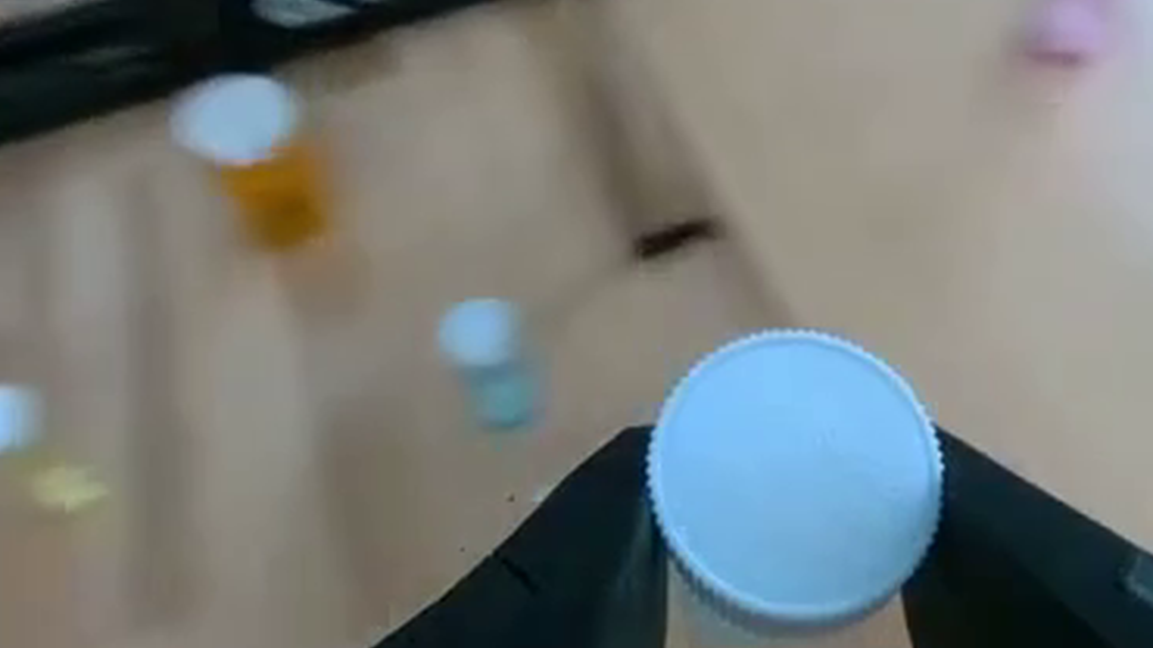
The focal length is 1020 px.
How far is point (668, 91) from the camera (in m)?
0.302
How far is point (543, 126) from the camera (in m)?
0.497
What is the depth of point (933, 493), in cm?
9.0
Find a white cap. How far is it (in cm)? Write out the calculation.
Position in the image: (793, 465)
Edge pixels: (794, 331), (794, 630)
Size in pixels = 630 − 331 = 299 px
Real size ≈ 2.6 cm
Distance from the camera = focal length × real size ÷ size in pixels = 1020 × 2.6 ÷ 299 = 8.9 cm
